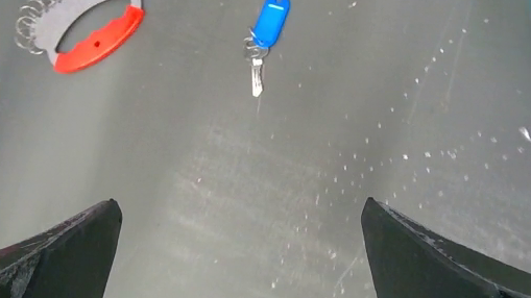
- how far is the blue key away from the gripper tips
Round it. Reply in plain English.
- The distance from the fingertips to the blue key is 24 cm.
- How far forward is the red handle, measured from the fingertips along where the gripper points? Round it. Reply in plain English.
- Moving straight along its axis, the tool tip reaches the level of the red handle after 27 cm.
- which way to nudge the arm for the red handle, left or right
Reply in plain English.
- Aligning the TCP with the red handle requires a shift to the left.
